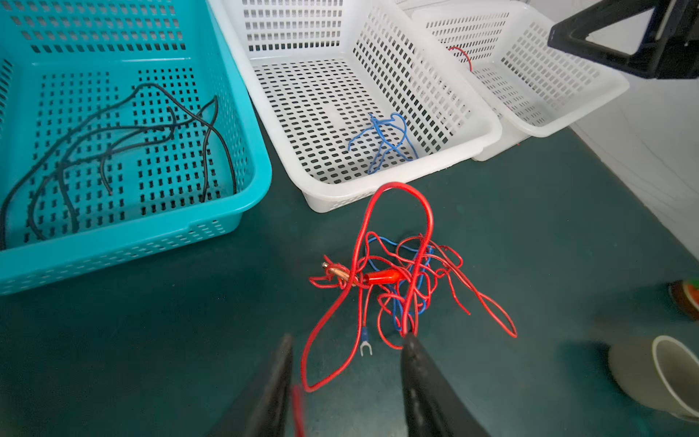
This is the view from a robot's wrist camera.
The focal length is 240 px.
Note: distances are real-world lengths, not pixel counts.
Distance, the spot at pixel (289,246) to the spot at pixel (261,106)?

13.8 cm

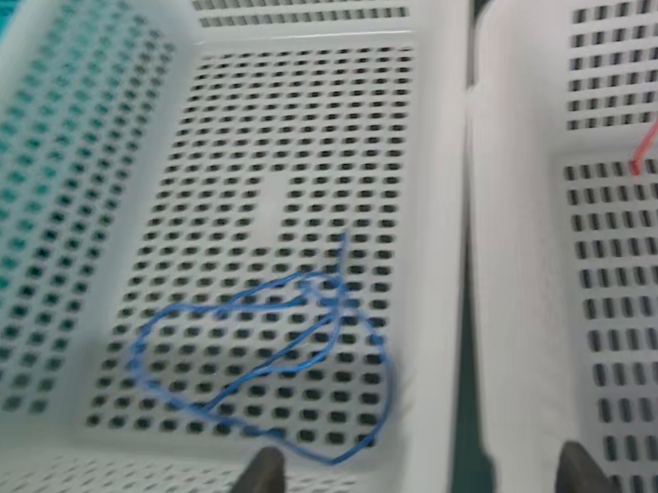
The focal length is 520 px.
Distance, the spot at pixel (550,200) to the spot at pixel (170,105)?

28.1 cm

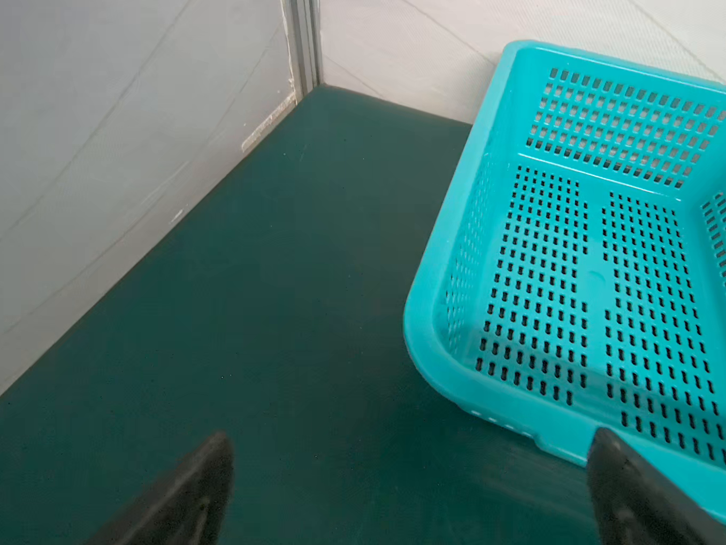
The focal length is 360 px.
Distance, the spot at pixel (338,150) to the spot at pixel (534,408)?

33.1 cm

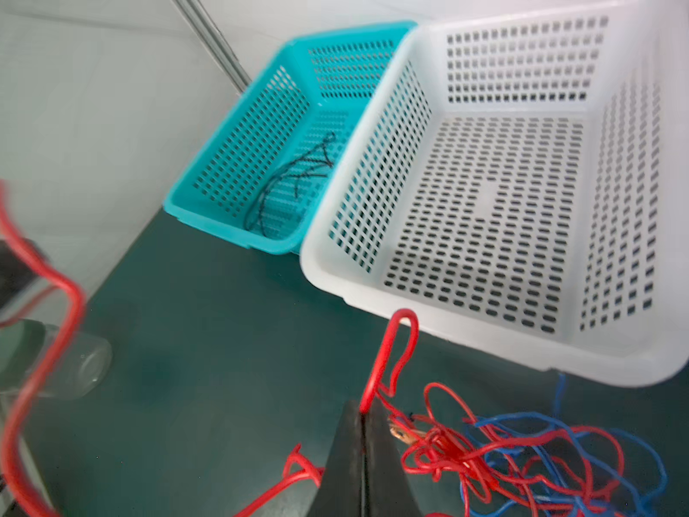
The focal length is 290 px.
Distance, the spot at pixel (605,73) to the spot at pixel (92,100)?

77.0 cm

